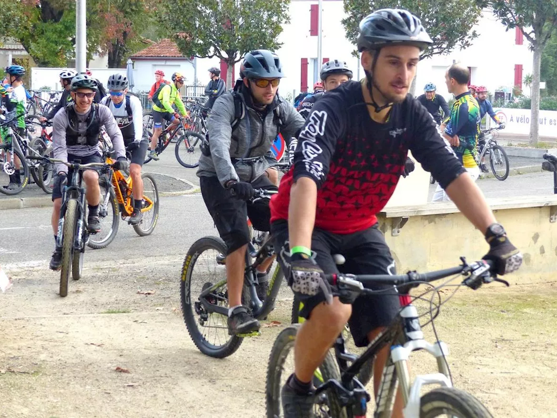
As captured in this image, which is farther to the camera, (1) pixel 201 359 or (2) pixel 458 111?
(2) pixel 458 111

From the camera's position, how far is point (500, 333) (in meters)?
6.45

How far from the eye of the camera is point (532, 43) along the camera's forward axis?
25.9m

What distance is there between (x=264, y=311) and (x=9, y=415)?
163 cm

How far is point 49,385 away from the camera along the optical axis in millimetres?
5119

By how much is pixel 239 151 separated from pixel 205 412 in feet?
5.94

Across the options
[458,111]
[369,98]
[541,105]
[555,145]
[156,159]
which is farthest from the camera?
[541,105]

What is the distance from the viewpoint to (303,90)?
179 ft

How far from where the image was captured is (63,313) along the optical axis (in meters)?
6.91

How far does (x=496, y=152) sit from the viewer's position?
19312 millimetres

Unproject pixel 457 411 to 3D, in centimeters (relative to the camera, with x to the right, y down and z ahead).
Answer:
(57, 65, 288)

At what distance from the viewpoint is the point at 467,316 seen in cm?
694

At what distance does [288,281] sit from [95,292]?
4.91 m

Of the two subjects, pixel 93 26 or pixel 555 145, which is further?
pixel 93 26

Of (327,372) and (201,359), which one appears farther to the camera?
(201,359)

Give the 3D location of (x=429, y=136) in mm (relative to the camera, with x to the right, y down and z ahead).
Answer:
(614, -297, 3664)

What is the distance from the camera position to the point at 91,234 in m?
8.83

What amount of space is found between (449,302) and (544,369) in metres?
1.83

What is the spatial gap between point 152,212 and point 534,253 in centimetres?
477

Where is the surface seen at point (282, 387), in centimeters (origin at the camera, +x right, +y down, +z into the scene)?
(2, 78, 392)

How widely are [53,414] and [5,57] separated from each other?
61418 mm

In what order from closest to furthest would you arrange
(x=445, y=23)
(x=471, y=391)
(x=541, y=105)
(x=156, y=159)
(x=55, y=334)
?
(x=471, y=391) < (x=55, y=334) < (x=156, y=159) < (x=445, y=23) < (x=541, y=105)

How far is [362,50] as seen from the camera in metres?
3.54
